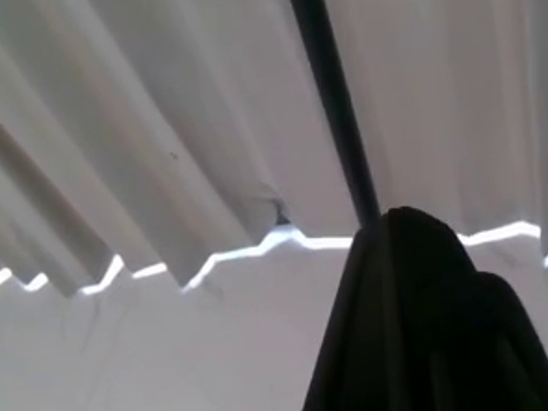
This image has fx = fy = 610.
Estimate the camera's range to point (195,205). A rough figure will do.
1.5 m.

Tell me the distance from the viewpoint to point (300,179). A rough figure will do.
1.4 m.

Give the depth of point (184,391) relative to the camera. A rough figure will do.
1.4 m.

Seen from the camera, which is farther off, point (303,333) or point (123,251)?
Point (123,251).

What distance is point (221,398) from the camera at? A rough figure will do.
1.3 m.

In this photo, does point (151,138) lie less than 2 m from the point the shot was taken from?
Yes.

